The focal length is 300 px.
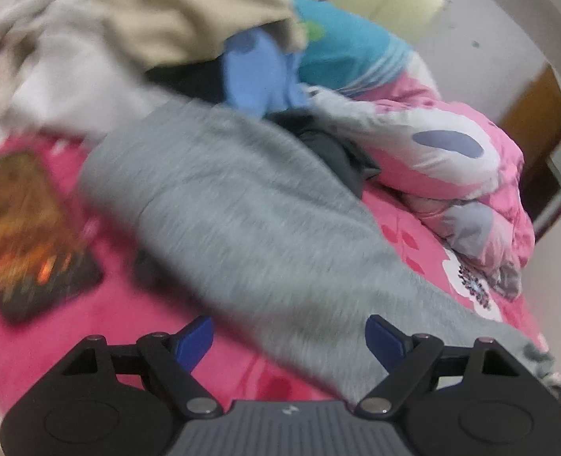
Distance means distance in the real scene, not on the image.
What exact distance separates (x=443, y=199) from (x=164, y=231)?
61.6cm

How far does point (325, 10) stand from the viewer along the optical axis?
1.620ft

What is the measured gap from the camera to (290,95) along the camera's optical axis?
48.3cm

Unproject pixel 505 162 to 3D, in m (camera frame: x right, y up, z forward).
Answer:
(0.621, 0.198, 0.630)

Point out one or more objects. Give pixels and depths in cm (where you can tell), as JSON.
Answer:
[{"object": "quilt", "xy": [456, 154], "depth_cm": 53.2}, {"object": "grey garment", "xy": [255, 225]}, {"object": "pink bedsheet", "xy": [50, 336], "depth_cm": 11.4}]

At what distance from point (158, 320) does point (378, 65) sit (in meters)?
0.668

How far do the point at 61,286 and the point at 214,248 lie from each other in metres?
0.096

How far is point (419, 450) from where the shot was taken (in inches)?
1.60

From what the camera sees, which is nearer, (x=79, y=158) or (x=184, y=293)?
(x=184, y=293)

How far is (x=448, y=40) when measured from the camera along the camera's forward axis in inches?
68.61

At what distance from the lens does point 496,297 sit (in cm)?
60.3

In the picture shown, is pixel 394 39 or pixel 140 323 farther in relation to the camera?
pixel 394 39

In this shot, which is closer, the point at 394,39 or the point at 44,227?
the point at 44,227

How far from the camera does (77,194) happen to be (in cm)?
18.5

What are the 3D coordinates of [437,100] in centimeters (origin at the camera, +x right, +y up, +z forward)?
(38.0, 32.1, 60.4)

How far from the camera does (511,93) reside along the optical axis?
5.665 ft

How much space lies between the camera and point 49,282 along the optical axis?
0.128 meters

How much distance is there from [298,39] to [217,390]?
17.97 inches
